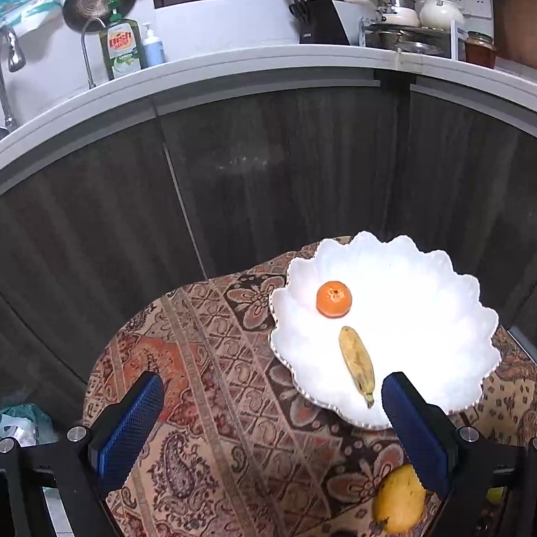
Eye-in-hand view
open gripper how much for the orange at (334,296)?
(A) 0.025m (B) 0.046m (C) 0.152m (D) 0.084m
B
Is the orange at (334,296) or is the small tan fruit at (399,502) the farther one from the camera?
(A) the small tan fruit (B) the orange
B
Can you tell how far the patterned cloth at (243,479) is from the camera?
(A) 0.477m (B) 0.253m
B
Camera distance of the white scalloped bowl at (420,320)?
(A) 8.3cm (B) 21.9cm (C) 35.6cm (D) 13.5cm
C
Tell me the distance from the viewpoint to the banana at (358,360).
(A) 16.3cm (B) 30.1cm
B
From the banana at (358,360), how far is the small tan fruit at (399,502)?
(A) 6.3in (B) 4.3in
A
